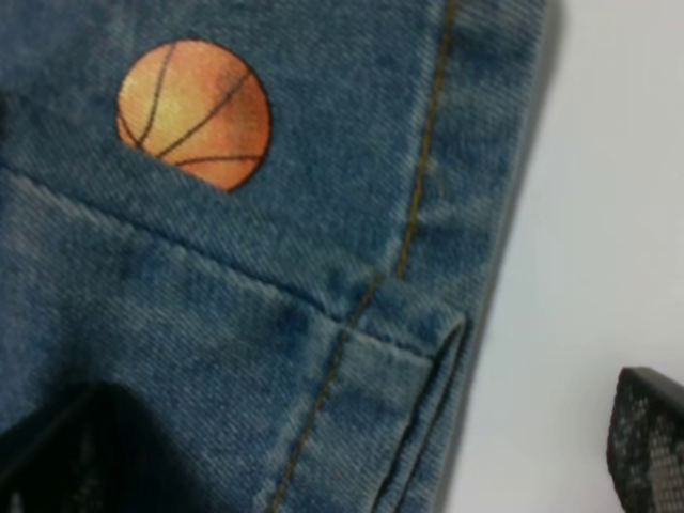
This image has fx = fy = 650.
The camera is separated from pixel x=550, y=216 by 0.11 metres.
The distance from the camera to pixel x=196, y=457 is 0.10 metres.
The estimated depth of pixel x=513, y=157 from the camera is 0.10 metres.
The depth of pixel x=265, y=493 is 0.10 metres.
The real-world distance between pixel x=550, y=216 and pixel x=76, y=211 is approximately 0.08 metres.
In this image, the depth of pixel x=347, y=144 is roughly 0.10 metres.
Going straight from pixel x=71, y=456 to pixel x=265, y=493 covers 0.03 metres.
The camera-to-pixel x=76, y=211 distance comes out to 0.10 metres.
